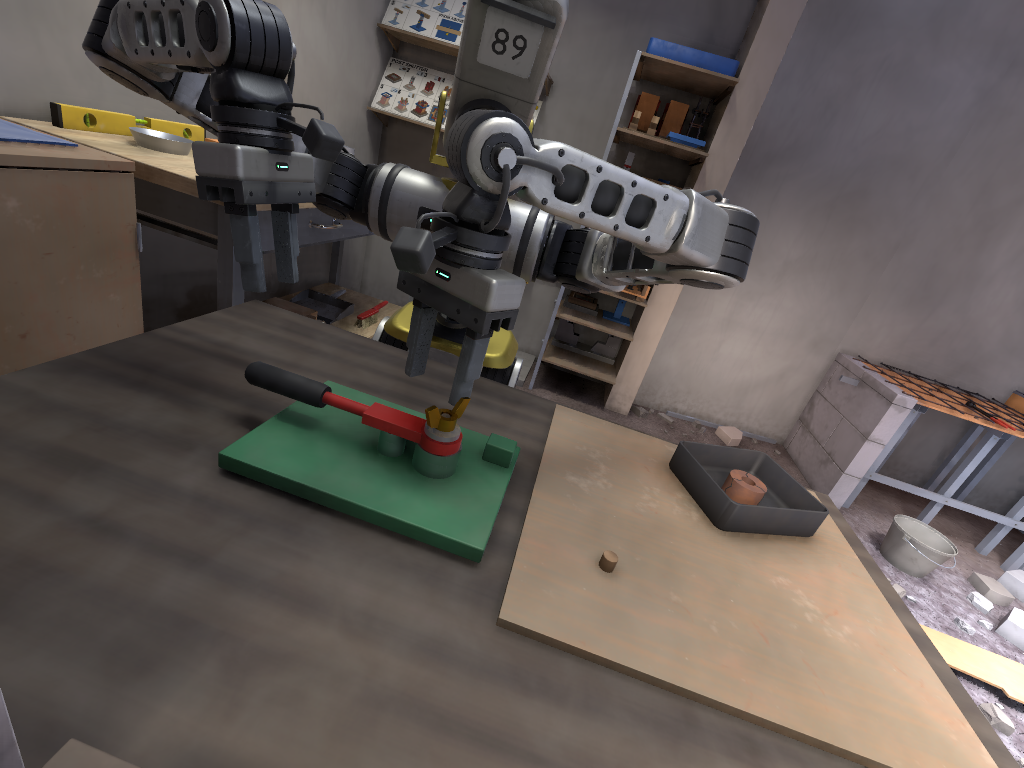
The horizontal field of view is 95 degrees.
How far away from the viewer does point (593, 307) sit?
265.8 cm

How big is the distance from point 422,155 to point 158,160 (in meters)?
1.835

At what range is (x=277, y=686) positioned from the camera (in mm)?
272

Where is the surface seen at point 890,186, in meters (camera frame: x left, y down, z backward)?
(-1.871, -0.976, -2.325)

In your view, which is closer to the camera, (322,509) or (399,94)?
(322,509)

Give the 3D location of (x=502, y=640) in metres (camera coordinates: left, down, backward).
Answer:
(0.007, 0.183, -0.336)

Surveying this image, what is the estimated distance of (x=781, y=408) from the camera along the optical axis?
2.851 m

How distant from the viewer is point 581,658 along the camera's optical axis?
340 millimetres

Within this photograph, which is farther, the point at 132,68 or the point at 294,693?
the point at 132,68

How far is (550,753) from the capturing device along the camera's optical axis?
0.279 metres

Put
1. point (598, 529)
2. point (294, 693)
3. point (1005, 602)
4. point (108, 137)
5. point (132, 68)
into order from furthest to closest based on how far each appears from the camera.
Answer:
point (1005, 602), point (108, 137), point (132, 68), point (598, 529), point (294, 693)

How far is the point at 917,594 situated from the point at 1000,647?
0.268 meters

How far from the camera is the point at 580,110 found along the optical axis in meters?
2.492

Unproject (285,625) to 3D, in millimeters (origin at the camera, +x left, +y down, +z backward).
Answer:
(146, 156, -304)

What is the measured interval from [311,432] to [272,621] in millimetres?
189

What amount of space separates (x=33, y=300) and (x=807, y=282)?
3.006 metres

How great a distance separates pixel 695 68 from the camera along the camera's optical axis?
1.971 metres

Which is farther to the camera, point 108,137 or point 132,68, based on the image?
point 108,137

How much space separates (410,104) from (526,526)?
2666 millimetres

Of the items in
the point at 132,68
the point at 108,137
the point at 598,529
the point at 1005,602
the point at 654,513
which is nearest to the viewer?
the point at 598,529

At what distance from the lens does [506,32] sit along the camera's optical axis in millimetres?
580

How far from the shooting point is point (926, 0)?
6.638 feet

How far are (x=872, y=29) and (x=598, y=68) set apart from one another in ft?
3.923
